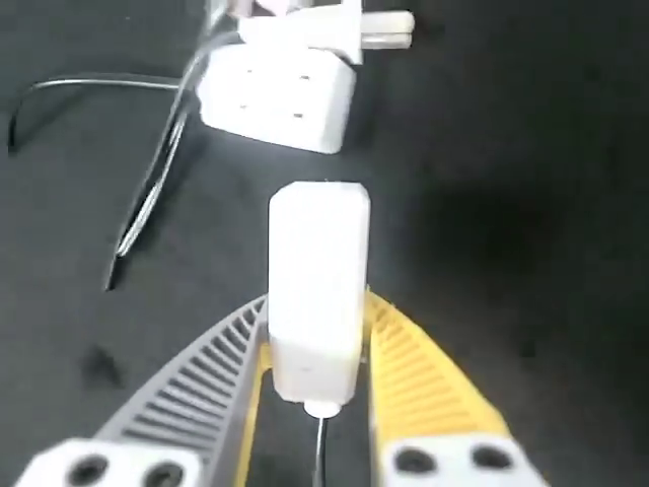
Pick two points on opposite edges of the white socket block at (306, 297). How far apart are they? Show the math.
Physical span ≈ 2.3 cm
Edge pixels: (269, 296), (363, 301)
Span in pixels = √((363 - 269)² + (301 - 296)²) = 94 px
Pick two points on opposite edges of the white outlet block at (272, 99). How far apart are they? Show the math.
Physical span ≈ 3.0 cm
Edge pixels: (264, 141), (283, 49)
Span in pixels = √((283 - 264)² + (141 - 49)²) = 94 px
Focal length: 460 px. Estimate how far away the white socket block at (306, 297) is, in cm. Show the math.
Distance from the camera = focal length · physical span / span in pixels = 460 · 2.3 / 94 = 11.3 cm
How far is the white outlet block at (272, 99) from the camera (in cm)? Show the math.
Distance from the camera = focal length · physical span / span in pixels = 460 · 3.0 / 94 = 14.7 cm
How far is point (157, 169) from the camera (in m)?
0.192
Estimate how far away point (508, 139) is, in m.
0.142
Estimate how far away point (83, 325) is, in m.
0.209
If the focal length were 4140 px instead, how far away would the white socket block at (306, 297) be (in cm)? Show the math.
Distance from the camera = focal length · physical span / span in pixels = 4140 · 2.3 / 94 = 101.3 cm
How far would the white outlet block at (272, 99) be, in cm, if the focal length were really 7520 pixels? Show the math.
Distance from the camera = focal length · physical span / span in pixels = 7520 · 3.0 / 94 = 240.0 cm
